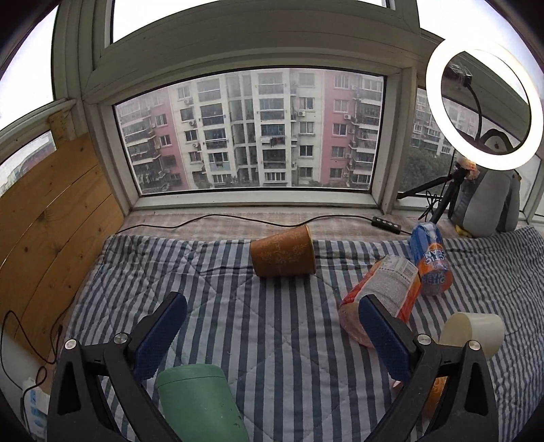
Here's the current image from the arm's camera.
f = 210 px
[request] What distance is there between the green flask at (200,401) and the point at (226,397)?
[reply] 1.1 inches
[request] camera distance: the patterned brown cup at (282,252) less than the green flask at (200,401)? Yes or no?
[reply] No
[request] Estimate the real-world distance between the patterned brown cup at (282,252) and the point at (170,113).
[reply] 15.5 inches
